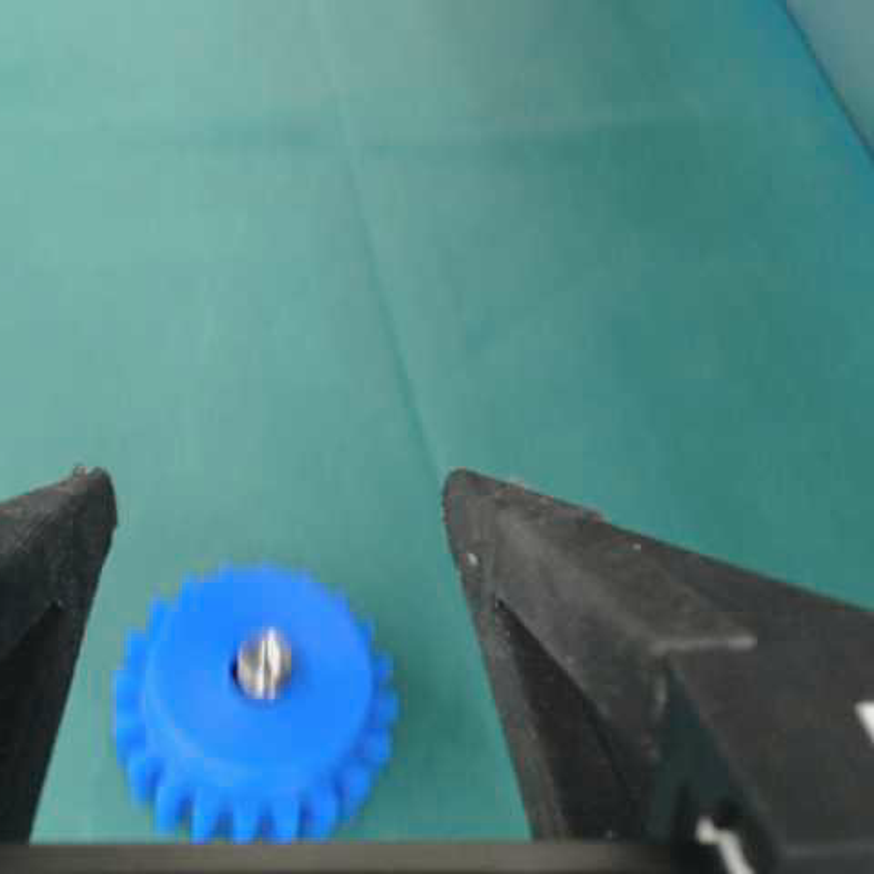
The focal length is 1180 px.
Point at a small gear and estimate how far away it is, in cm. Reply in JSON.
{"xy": [257, 727], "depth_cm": 24.6}
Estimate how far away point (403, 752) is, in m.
0.292
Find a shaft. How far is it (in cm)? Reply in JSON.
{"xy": [264, 661], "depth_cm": 25.1}
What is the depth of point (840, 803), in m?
0.069
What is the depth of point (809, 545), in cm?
33.3
